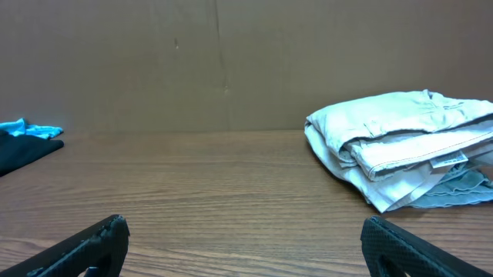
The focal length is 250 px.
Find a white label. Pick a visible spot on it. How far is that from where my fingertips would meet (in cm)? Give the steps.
Where the fingertips would meet: at (243, 229), depth ≈ 9.5 cm
White label: at (456, 157), depth ≈ 31.4 cm
Forward = object depth - fingertip depth = 31.4 - 9.5 = 21.9 cm
Right of the fingertips ≈ 26.9 cm
Down from the fingertips ≈ -1.0 cm
Straight-line distance = sqrt(forward^2 + right^2 + down^2) = sqrt(21.9^2 + 26.9^2 + (-1.0)^2) = 34.7 cm
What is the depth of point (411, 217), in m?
0.336
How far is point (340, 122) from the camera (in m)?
0.424
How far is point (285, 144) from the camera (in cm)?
56.2
